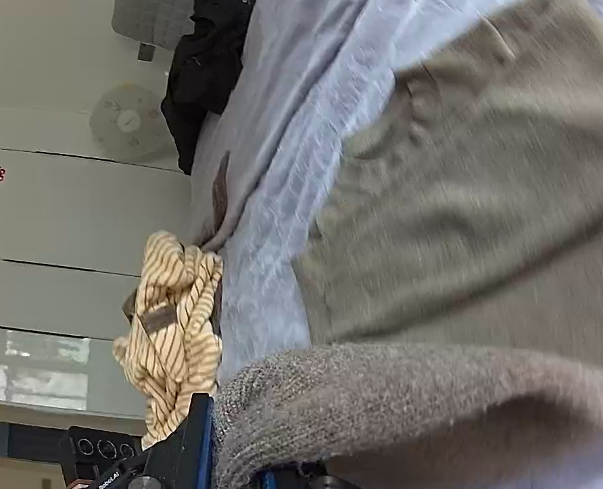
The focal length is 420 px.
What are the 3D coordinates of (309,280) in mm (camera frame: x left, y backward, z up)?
(-11, -535, -46)

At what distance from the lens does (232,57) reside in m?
1.145

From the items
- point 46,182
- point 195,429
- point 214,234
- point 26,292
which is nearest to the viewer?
point 195,429

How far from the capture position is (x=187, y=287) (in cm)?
91.5

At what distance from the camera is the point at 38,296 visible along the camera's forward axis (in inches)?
71.19

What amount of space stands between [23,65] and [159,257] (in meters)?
1.983

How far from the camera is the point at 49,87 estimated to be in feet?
6.825

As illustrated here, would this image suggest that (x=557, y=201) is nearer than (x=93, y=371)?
Yes

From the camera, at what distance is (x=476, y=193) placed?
11.82 inches

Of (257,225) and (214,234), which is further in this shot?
(214,234)

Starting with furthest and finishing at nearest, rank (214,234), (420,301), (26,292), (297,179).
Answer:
(26,292) > (214,234) > (297,179) > (420,301)

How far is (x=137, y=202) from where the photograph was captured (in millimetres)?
2317

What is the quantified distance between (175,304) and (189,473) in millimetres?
869

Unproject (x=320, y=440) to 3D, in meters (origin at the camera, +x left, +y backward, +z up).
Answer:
(-0.006, -0.091, -0.046)

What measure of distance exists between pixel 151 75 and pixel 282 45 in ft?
5.833

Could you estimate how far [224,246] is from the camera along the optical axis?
100.1 cm

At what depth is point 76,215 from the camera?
6.857 feet

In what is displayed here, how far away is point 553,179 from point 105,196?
239.0cm

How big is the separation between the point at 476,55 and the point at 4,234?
2.317m

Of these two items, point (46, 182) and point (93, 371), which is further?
point (46, 182)

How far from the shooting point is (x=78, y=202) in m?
2.129

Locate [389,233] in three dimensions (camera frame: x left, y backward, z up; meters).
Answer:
(-0.087, -0.408, 0.012)

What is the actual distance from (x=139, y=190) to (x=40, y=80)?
0.967 metres
